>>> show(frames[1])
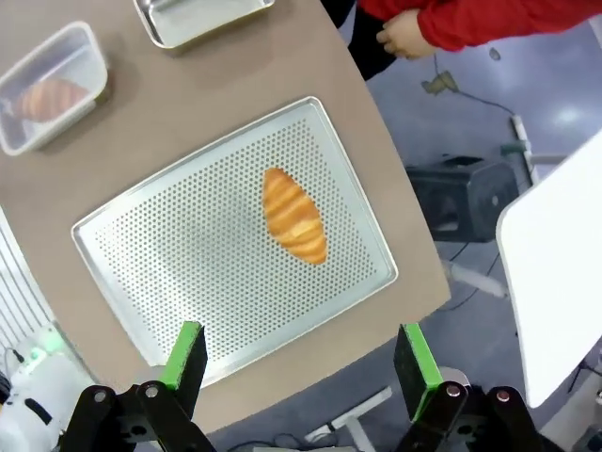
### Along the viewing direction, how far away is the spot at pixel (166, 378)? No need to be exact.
~10 cm

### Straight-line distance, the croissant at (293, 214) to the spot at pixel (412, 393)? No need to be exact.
~35 cm

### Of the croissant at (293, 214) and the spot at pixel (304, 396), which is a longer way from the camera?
the spot at pixel (304, 396)

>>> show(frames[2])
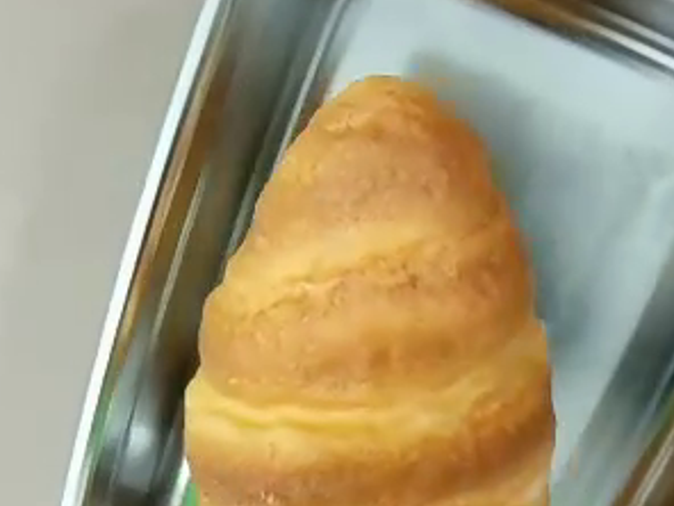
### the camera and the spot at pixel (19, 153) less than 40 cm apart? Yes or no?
yes

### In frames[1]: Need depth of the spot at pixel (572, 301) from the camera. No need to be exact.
~66 cm

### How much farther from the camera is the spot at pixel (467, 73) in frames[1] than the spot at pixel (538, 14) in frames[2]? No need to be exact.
133 cm

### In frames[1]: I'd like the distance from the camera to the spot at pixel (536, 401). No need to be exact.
~69 cm

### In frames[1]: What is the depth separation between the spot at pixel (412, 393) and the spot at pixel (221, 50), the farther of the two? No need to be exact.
~33 cm

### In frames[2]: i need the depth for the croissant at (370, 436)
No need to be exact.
~10 cm

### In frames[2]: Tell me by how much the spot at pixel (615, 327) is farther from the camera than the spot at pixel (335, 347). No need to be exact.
~8 cm

